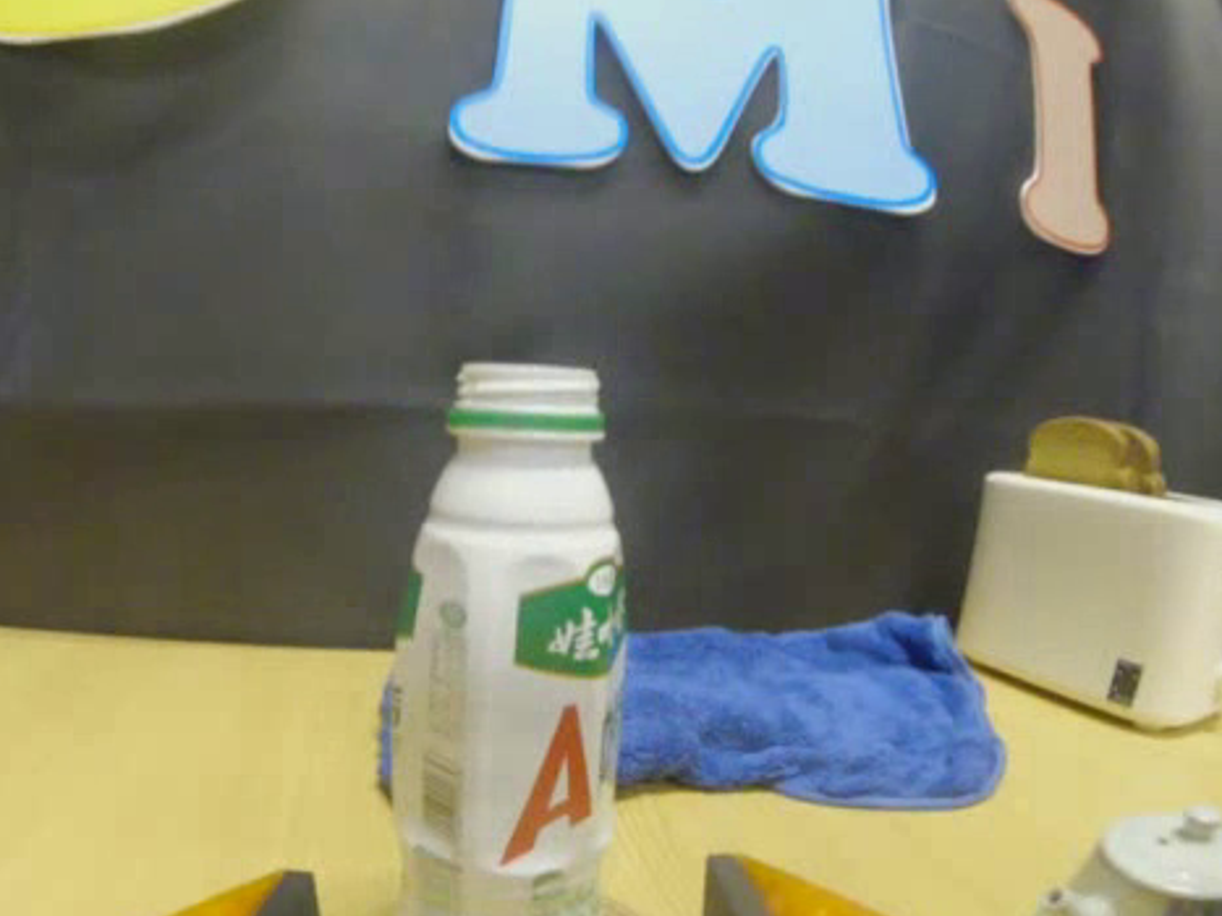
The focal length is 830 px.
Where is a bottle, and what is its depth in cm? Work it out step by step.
Pixel: (508, 624)
Endpoints: (395, 674), (618, 687)
Size in the image = √((618 - 395)² + (687 - 674)²) = 223 px
Actual size ≈ 5.8 cm
Depth = focal length × actual size / size in the image = 830 × 5.8 / 223 = 21.6 cm
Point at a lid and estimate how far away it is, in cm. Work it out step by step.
Pixel: (508, 393)
Endpoints: (457, 395), (598, 401)
Size in the image = √((598 - 457)² + (401 - 395)²) = 141 px
Actual size ≈ 3.5 cm
Depth = focal length × actual size / size in the image = 830 × 3.5 / 141 = 20.6 cm
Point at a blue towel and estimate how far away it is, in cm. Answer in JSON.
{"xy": [836, 715], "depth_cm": 44.0}
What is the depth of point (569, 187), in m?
0.54
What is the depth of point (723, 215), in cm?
55.8
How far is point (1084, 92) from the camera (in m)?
0.58
